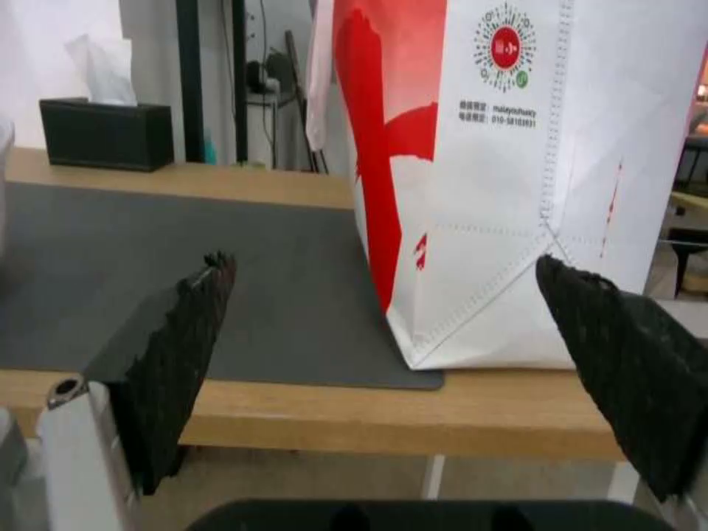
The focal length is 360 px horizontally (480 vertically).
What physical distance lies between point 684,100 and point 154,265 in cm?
53.3

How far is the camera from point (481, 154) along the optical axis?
0.269 metres

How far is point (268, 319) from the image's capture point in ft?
1.225

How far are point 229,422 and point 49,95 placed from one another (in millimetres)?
885

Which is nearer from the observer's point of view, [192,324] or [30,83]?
[192,324]

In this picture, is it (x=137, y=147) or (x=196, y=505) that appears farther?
(x=196, y=505)

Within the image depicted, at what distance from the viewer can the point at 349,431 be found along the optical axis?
27.9cm

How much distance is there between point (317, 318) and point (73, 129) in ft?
2.200

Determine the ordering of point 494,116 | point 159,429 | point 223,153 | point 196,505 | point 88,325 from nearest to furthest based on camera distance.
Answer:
point 159,429, point 494,116, point 88,325, point 196,505, point 223,153

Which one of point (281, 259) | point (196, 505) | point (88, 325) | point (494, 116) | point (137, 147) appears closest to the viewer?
point (494, 116)

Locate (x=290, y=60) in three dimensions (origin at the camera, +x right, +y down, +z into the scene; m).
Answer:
(-0.458, -1.077, 2.511)

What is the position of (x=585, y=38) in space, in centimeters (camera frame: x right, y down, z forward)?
(16.4, -12.2, 25.6)

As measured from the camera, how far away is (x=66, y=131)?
28.18 inches

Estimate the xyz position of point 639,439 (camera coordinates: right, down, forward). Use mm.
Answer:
(70, 32, 88)

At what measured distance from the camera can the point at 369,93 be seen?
0.282 metres

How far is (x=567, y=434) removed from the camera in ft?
0.921

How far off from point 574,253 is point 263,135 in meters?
1.877

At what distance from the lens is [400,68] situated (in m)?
0.268

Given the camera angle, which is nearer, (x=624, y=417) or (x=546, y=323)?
(x=624, y=417)

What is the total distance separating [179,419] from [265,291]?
329 millimetres

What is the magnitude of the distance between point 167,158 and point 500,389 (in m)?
0.794

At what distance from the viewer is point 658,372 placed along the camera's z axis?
82 millimetres

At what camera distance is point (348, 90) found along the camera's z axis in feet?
0.978
